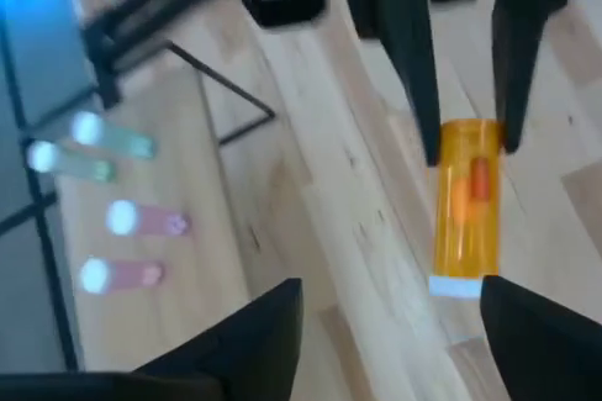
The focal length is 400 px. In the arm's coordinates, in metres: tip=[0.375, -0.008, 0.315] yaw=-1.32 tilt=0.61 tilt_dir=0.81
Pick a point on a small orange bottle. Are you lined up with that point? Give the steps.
Small orange bottle: at (466, 227)
Going straight down, the gripper lands at: (475, 290)
Error right in the image: about 0.018 m (measured in the arm's xy plane; from this camera angle, the point appears left of the landing spot)
Error up in the image: about 0.022 m
Image right, in the arm's axes = (cos(yaw), sin(yaw)) = (cos(-1.32), sin(-1.32)) = (0.248, -0.969)
Image up, in the arm's axes = (-sin(yaw), cos(yaw)) = (0.969, 0.248)
Move = error right * image right + error up * image up = 0.018 * (0.248, -0.969) + 0.022 * (0.969, 0.248) = (0.026, -0.012) m
Goal = tip + move = (0.375, -0.008) + (0.026, -0.012) = (0.401, -0.020) m
Length of the move = sqrt(0.026^2 + (-0.012)^2) = 0.029 m
Lined up (within 0.02 m)? 0.029 >= 0.02, so no
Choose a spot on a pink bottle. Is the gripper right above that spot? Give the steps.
Pink bottle: at (135, 220)
Going straight down, the gripper lands at: (475, 290)
Error right in the image: about -0.232 m
Error up in the image: about 0.054 m
Image right, in the arm's axes = (cos(yaw), sin(yaw)) = (cos(-1.32), sin(-1.32)) = (0.248, -0.969)
Image up, in the arm's axes = (-sin(yaw), cos(yaw)) = (0.969, 0.248)
Move = error right * image right + error up * image up = -0.232 * (0.248, -0.969) + 0.054 * (0.969, 0.248) = (-0.005, 0.238) m
Goal = tip + move = (0.375, -0.008) + (-0.005, 0.238) = (0.370, 0.230) m
Length of the move = sqrt((-0.005)^2 + 0.238^2) = 0.238 m
Lined up (within 0.02 m)? 0.238 >= 0.02, so no
